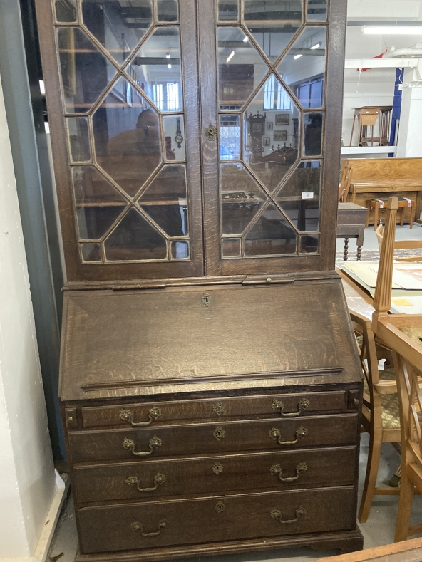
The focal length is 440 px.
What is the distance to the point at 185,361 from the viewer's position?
1468 millimetres

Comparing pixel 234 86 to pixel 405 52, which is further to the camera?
pixel 405 52

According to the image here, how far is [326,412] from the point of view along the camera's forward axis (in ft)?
4.91

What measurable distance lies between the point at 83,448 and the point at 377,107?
374 inches

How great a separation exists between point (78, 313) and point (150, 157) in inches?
23.3

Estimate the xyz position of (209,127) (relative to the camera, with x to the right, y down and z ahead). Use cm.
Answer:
(-1, -50, 143)

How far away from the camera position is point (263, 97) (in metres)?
1.44

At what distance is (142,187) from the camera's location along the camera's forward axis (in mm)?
1476

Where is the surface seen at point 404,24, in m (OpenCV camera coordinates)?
(2.94, -3.89, 6.64)

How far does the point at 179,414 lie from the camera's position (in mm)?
1450

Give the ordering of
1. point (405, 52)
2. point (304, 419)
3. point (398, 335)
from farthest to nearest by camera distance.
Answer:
1. point (405, 52)
2. point (304, 419)
3. point (398, 335)

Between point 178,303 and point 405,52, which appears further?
point 405,52

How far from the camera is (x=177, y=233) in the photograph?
1.53 m

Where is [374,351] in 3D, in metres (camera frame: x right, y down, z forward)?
(0.62, 0.27, 1.66)

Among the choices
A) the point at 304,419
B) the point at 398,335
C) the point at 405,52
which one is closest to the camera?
the point at 398,335

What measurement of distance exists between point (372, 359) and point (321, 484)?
496 millimetres

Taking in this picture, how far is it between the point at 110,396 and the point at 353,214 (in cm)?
339

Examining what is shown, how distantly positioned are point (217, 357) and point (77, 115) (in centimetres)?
91

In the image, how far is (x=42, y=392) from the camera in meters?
1.75

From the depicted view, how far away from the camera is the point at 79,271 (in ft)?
5.03

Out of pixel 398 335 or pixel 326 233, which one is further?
pixel 326 233

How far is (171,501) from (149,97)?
1.37 m

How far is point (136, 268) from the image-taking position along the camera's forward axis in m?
1.55
